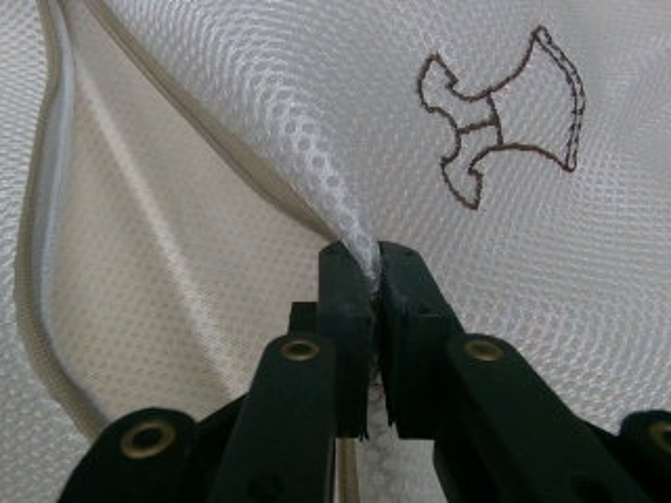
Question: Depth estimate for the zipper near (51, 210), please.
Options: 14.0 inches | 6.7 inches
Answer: 6.7 inches

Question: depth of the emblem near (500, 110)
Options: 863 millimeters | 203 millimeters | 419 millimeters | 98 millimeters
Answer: 203 millimeters

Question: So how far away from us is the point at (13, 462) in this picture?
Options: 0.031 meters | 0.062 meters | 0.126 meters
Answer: 0.126 meters

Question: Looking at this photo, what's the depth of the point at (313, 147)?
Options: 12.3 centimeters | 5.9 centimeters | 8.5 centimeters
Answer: 12.3 centimeters

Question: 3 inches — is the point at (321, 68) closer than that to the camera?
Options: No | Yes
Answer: No

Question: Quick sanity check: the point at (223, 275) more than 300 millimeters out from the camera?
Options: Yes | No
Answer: No

